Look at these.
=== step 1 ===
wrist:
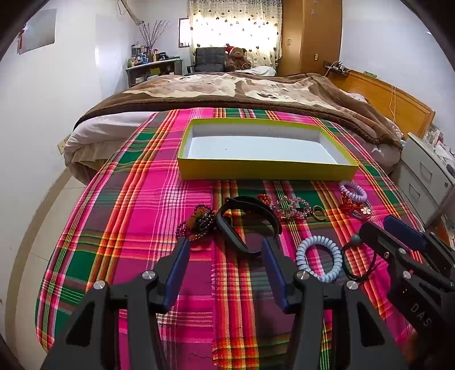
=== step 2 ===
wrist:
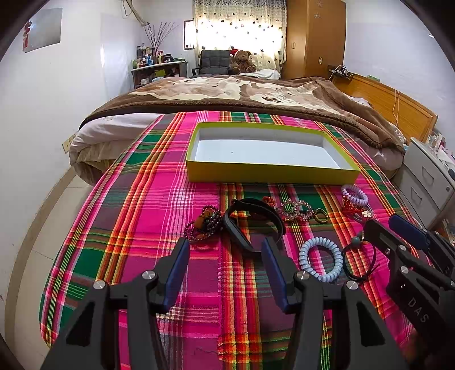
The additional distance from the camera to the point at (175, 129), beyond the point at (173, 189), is 148 millimetres.
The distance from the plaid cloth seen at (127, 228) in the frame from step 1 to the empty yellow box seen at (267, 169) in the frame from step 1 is 183 millimetres.
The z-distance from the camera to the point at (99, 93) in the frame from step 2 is 1209 millimetres.
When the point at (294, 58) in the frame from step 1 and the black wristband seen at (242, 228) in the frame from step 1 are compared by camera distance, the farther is the point at (294, 58) in the frame from step 1.
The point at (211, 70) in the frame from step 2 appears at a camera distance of 1998 millimetres.
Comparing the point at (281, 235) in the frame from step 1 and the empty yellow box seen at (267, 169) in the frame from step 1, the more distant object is the empty yellow box seen at (267, 169) in the frame from step 1.
